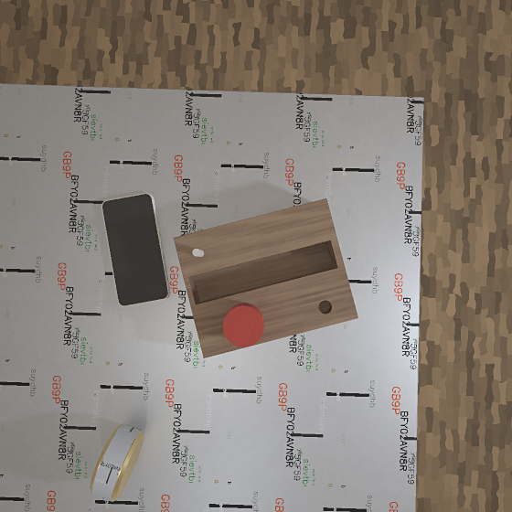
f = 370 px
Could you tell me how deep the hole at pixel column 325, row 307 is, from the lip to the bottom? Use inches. 0.7
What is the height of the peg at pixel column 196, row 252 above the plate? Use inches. 1.3
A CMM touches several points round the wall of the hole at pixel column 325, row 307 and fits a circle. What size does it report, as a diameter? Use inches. 0.7
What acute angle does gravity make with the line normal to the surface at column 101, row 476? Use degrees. 2
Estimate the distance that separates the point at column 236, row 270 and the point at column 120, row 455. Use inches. 10.7
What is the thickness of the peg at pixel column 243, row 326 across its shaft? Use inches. 1.9
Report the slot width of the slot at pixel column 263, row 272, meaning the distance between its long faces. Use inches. 1.5
